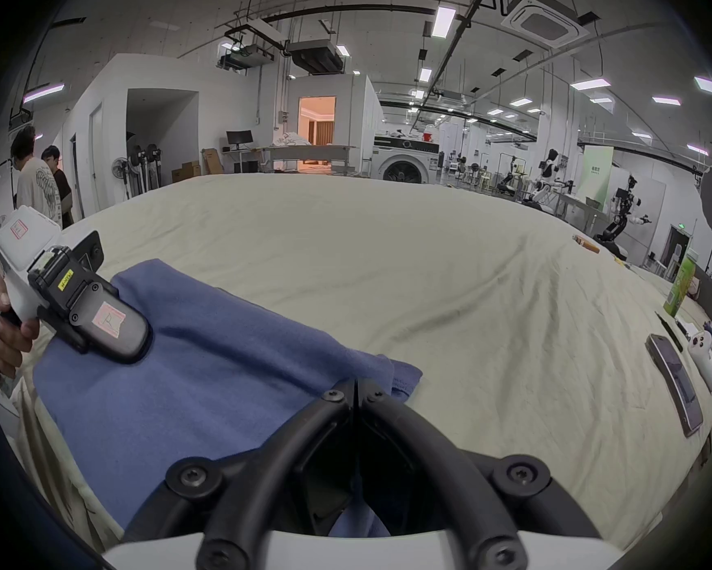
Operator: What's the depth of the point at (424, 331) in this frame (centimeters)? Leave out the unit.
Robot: 17.0
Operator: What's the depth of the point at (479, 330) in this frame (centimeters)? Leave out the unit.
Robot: 17.1
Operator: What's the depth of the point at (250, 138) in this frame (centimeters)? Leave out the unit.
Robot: 487.1
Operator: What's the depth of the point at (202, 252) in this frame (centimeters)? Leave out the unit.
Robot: 26.2
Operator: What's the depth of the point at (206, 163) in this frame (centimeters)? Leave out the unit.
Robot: 418.0
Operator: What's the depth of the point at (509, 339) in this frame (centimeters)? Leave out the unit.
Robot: 16.2
